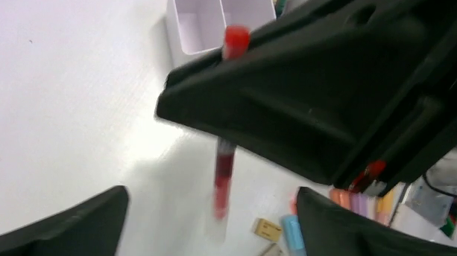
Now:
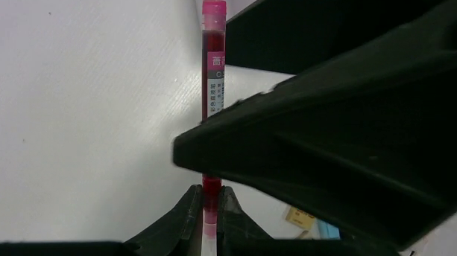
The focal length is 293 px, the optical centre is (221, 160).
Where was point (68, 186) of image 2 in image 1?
[42, 203]
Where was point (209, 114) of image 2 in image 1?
moved
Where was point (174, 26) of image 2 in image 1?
[148, 55]
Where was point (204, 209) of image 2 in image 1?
moved
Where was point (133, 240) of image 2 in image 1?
on the gripper
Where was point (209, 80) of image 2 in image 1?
moved
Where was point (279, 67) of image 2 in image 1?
moved
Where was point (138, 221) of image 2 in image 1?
hidden
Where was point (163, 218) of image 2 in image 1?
on the gripper
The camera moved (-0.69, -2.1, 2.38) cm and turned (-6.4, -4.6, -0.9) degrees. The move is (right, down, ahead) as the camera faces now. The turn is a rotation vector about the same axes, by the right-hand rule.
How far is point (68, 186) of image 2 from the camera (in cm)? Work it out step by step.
Match in image 1: (42, 203)
Lens distortion: small
Without the rotation = (42, 203) rotated by (6.4, 4.6, 0.9) degrees = (74, 166)
Disparity in y = 166 - 186 = -20 px
Pixels from centre = 166 - 160 = 6 px
Depth = (focal length * move down - pixels from centre * move ahead) / disparity = (293 * (-2.1) - 6 * 2.38) / (-20) = (-615.3 - 14.28) / (-20) = -629.58 / (-20) = 31.5 cm
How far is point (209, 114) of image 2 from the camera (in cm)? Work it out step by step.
Match in image 1: it moved, so can't triangulate
Depth by eye: about 12.1 cm
